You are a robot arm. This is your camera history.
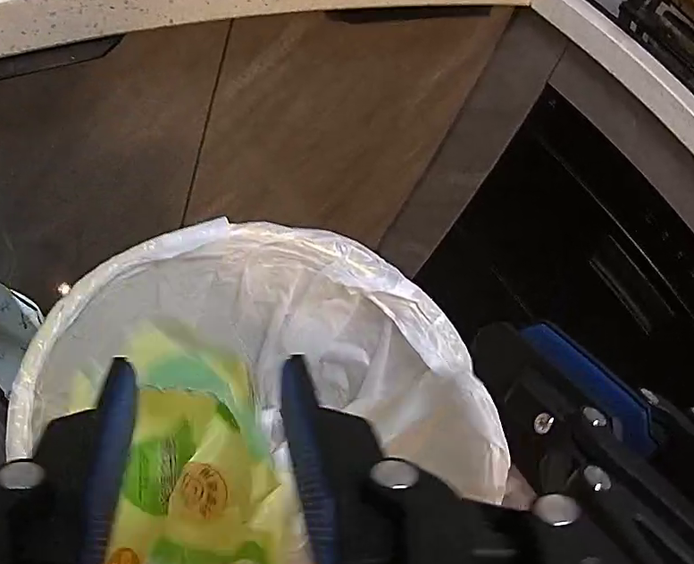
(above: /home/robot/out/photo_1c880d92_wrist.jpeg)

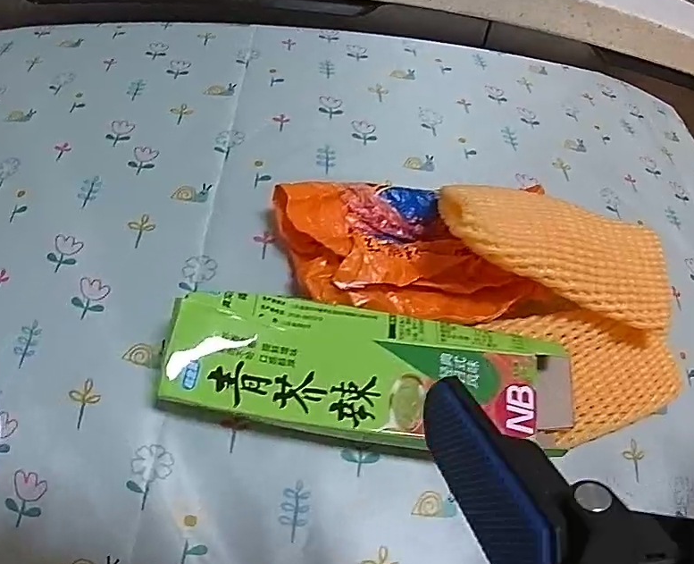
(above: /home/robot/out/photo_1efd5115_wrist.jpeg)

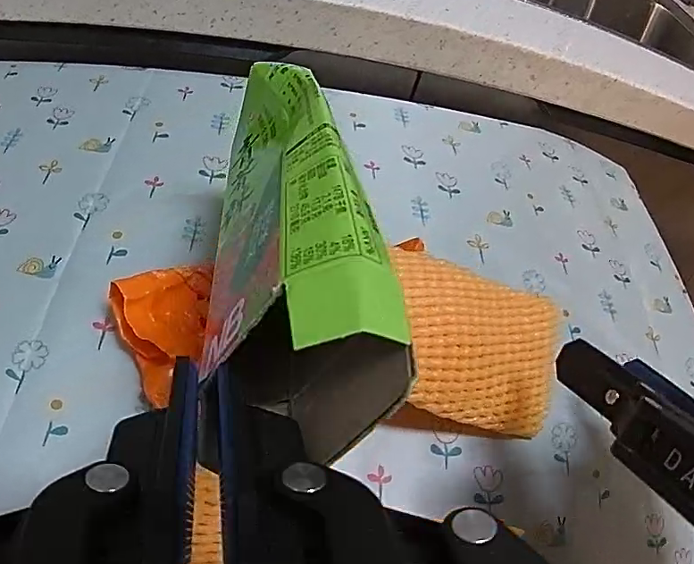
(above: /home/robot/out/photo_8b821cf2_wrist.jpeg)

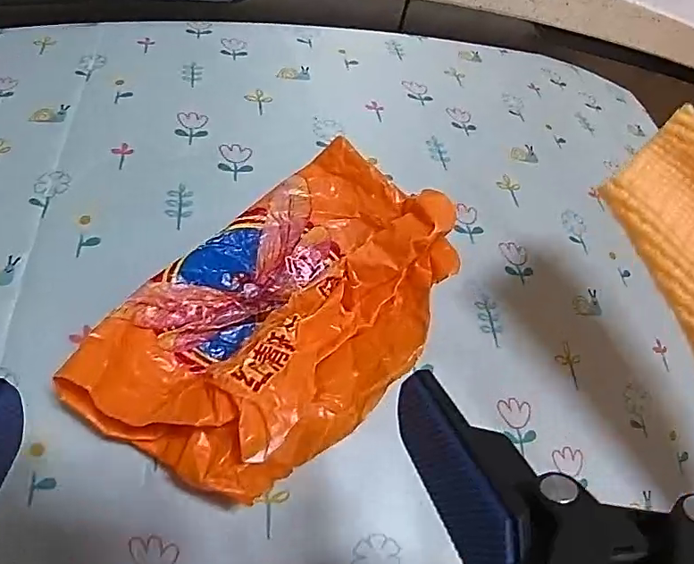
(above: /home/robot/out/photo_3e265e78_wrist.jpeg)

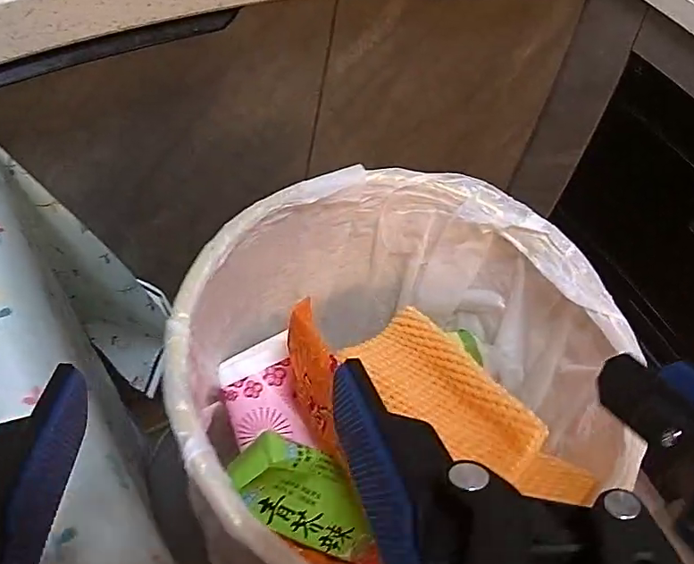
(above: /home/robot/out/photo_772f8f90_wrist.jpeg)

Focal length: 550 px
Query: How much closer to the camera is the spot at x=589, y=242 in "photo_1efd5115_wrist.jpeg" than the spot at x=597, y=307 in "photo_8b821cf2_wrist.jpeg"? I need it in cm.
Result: 7.1 centimeters.
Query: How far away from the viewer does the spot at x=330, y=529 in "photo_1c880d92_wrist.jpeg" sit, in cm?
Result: 8.1 centimeters.
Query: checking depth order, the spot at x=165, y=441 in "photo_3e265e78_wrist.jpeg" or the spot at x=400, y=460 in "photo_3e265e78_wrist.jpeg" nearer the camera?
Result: The spot at x=165, y=441 in "photo_3e265e78_wrist.jpeg".
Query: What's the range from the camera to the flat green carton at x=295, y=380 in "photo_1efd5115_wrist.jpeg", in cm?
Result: 20.6 centimeters.
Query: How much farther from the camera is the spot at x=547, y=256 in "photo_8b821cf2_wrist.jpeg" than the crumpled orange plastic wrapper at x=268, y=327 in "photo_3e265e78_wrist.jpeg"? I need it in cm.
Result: 17.2 centimeters.
